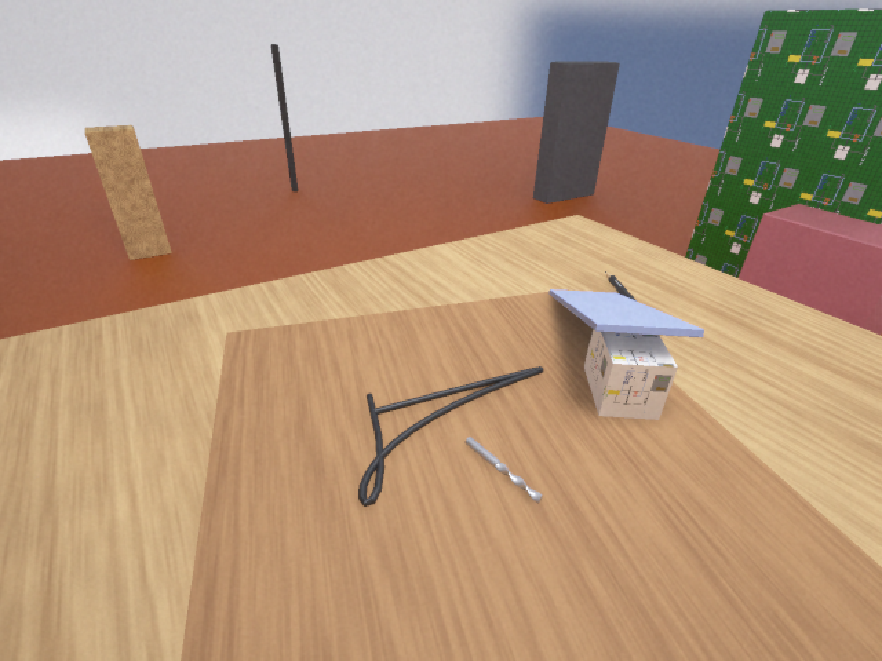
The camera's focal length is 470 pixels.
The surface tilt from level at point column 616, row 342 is 0 degrees.
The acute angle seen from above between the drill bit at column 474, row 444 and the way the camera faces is 42 degrees.
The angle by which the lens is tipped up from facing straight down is 58 degrees.
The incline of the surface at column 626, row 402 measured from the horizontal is 90 degrees.
